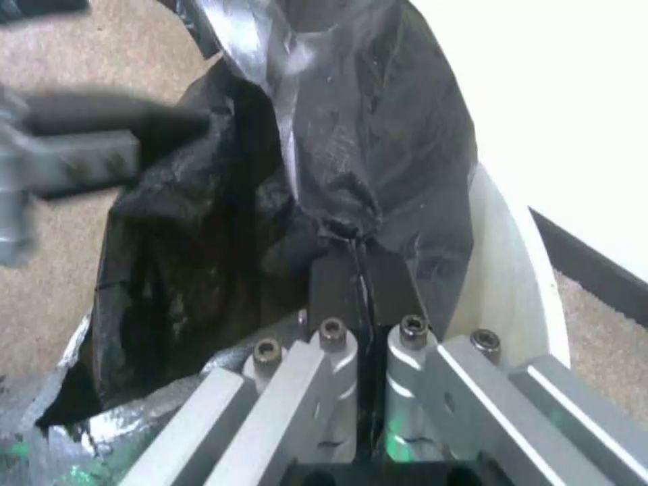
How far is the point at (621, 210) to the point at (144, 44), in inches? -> Looks like 31.4 in.
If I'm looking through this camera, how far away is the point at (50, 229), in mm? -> I'd estimate 467 mm.
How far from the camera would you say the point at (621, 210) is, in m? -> Close to 0.456 m.
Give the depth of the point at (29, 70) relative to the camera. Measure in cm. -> Around 55.0 cm.
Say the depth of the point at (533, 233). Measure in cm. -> It's 22.5 cm away.
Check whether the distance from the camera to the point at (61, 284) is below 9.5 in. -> No
